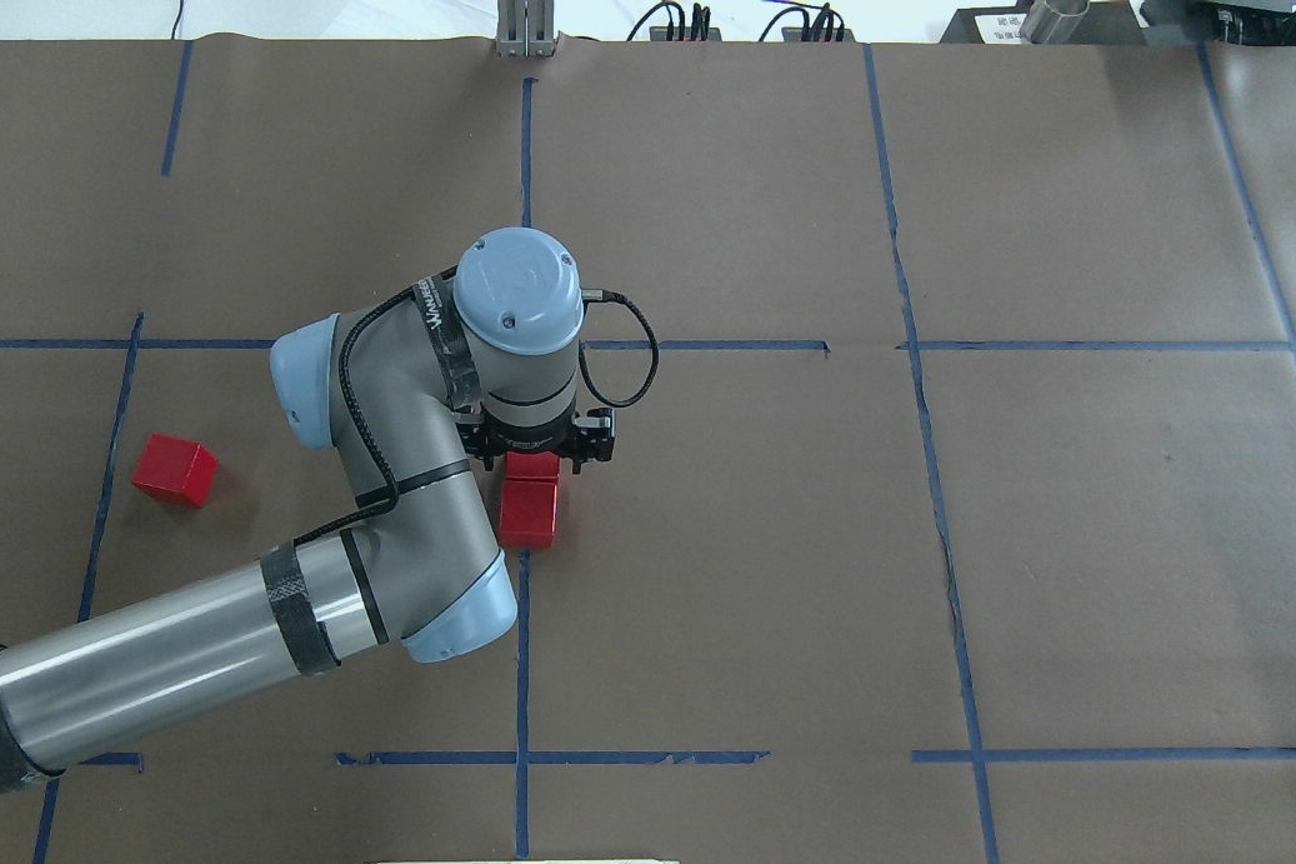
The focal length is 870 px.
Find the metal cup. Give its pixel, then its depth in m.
(1047, 21), 1.077 m
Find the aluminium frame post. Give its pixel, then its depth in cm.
(524, 28), 99.2 cm
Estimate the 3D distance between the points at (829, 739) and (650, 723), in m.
0.157
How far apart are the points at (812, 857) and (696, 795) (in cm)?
10.6
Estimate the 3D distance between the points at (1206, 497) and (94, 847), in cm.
106.2
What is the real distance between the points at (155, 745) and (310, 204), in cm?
56.8
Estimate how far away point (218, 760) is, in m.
0.754
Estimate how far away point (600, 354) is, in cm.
89.8
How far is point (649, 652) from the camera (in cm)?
79.1
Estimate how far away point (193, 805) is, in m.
0.739
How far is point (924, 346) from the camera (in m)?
0.901
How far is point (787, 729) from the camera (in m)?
0.767
